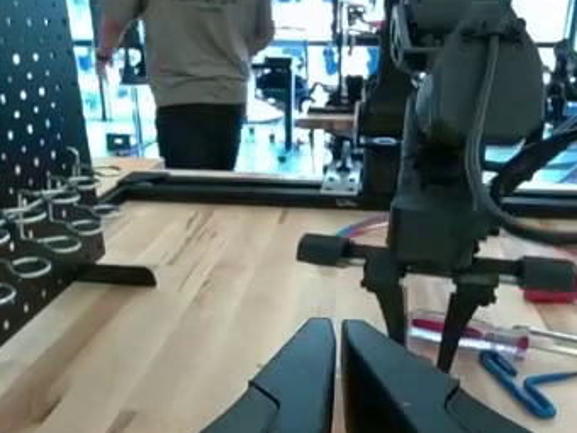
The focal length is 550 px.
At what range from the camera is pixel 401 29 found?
1.271 ft

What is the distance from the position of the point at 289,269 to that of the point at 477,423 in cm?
55.0

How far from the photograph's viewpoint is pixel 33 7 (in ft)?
1.474

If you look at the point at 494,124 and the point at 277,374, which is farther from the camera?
the point at 494,124

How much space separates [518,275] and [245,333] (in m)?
0.232

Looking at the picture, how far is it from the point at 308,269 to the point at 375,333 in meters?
0.519

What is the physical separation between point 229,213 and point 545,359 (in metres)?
0.479

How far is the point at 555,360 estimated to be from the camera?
0.433 metres

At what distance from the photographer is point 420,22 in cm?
38.3

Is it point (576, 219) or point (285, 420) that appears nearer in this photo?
point (285, 420)

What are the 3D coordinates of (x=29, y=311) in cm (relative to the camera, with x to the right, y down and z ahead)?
(-22.3, 8.2, 46.7)

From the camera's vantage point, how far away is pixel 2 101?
0.417 meters

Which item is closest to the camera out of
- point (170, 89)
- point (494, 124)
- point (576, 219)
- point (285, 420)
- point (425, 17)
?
point (285, 420)

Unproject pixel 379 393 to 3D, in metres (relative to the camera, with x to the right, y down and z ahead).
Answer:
(0.013, 0.024, 0.074)

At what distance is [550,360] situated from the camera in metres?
0.433

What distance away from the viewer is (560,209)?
2.453 ft

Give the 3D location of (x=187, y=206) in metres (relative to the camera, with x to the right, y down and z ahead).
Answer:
(-0.152, -0.014, 0.834)

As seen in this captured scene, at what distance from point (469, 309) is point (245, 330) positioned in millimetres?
199

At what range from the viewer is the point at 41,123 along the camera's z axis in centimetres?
46.8

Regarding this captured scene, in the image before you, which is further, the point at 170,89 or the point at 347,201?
the point at 170,89

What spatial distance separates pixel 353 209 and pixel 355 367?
71.7cm

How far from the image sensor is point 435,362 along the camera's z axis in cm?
43.1

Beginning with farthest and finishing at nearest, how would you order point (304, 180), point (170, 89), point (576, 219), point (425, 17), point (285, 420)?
point (170, 89)
point (304, 180)
point (576, 219)
point (425, 17)
point (285, 420)
